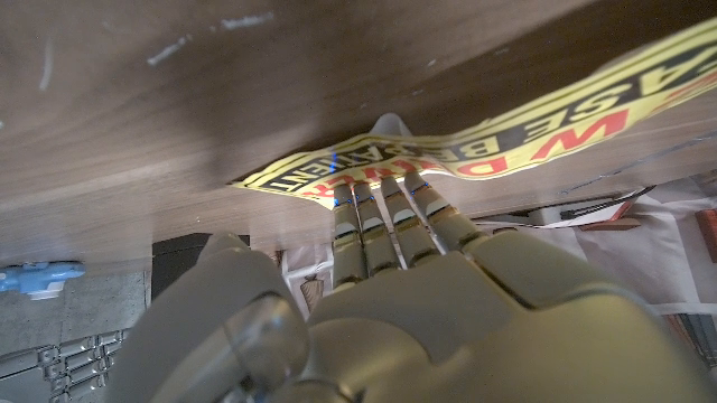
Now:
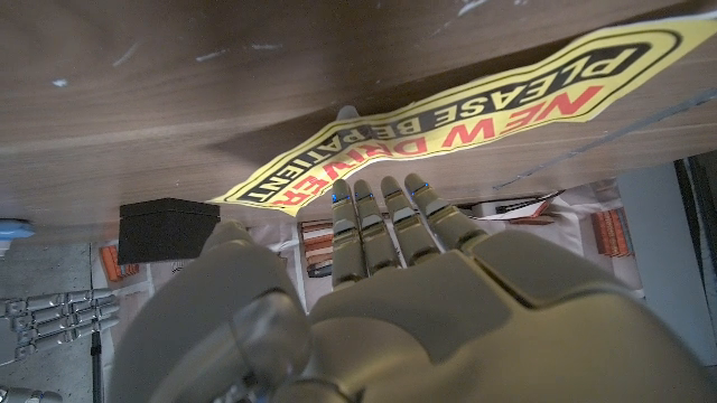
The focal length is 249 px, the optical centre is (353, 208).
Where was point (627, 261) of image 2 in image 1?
out of view
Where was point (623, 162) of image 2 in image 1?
out of view
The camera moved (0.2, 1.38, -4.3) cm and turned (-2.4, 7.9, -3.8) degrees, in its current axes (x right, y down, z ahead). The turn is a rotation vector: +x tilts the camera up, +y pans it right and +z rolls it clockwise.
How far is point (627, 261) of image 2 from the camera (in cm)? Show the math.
In image 1: out of view, so can't triangulate
Depth by eye ≈ 59.0 cm
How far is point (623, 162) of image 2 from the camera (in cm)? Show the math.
In image 1: out of view, so can't triangulate
Depth by eye ≈ 35.0 cm
